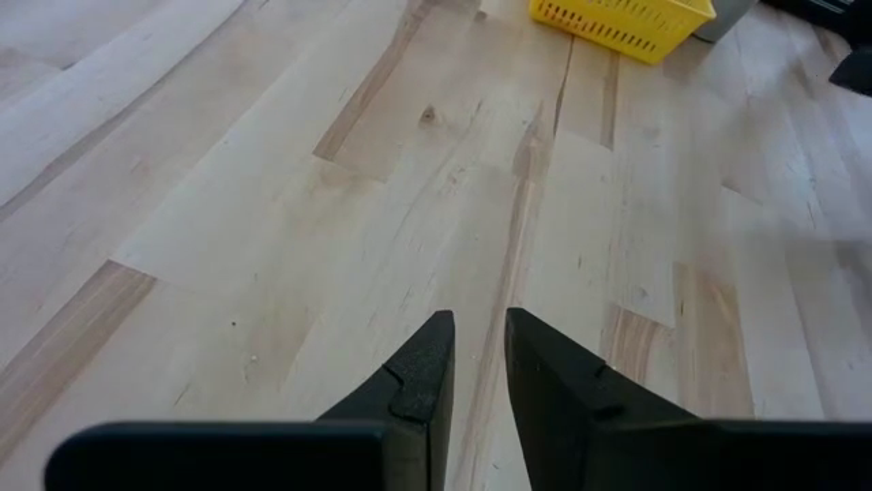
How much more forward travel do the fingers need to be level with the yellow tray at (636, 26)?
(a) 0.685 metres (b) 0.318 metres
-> (b) 0.318 metres
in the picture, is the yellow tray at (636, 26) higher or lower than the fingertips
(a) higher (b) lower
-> (a) higher
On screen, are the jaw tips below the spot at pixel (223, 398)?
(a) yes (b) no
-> (b) no
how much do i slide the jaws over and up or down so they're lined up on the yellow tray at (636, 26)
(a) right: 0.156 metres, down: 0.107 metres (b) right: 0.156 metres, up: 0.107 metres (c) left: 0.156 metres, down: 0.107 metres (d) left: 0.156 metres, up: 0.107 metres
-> (b) right: 0.156 metres, up: 0.107 metres
